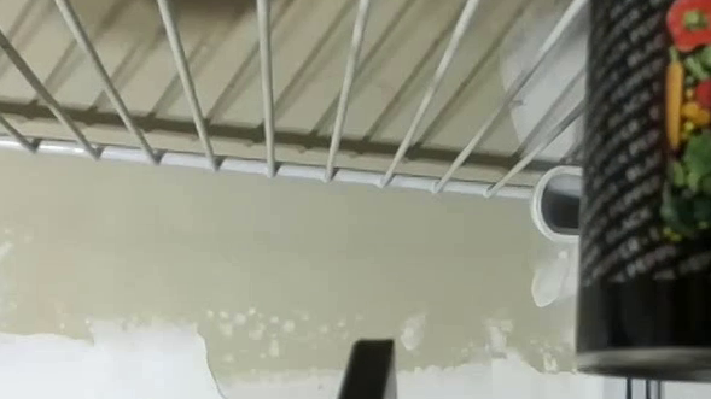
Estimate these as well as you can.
As seen in the photo, which lies farther from the camera: the surface at (656,323) or the surface at (435,189)?
A: the surface at (435,189)
B: the surface at (656,323)
-> A
Can you tell how far the surface at (322,248) is from the camera?
A: 25.3 inches
B: 37.9 inches
C: 16.9 inches
D: 11.3 inches
-> C
I need the actual distance from the surface at (10,345) to the surface at (246,170), not the on-screen one.
A: 3.0 inches
B: 8.8 inches
C: 1.7 inches
D: 5.1 inches
-> D
Work out how far the surface at (246,170) is from the camera's viewpoint.
A: 17.0 inches
B: 25.8 inches
C: 11.1 inches
-> A
how far away is the surface at (207,142) from the camera in this shot
A: 9.0 inches
B: 15.5 inches
-> B
What's the distance to the surface at (301,363) from the camera position?
A: 16.4 inches
B: 11.7 inches
-> A
How far is the surface at (435,189) away from the surface at (301,363)?
A: 4.1 inches
B: 2.7 inches
-> A
